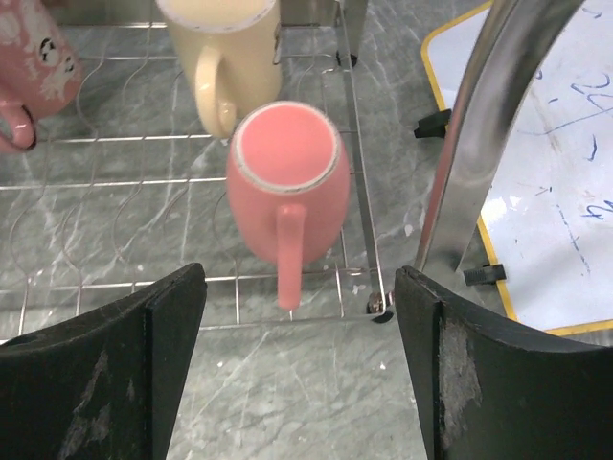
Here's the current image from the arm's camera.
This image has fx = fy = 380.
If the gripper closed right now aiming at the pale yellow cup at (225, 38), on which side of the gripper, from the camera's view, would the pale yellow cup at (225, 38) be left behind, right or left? left
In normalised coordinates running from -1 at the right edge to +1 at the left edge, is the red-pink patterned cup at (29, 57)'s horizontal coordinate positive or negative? positive
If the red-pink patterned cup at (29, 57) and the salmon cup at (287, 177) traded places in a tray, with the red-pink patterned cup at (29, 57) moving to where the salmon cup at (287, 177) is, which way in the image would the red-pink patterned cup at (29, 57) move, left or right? right
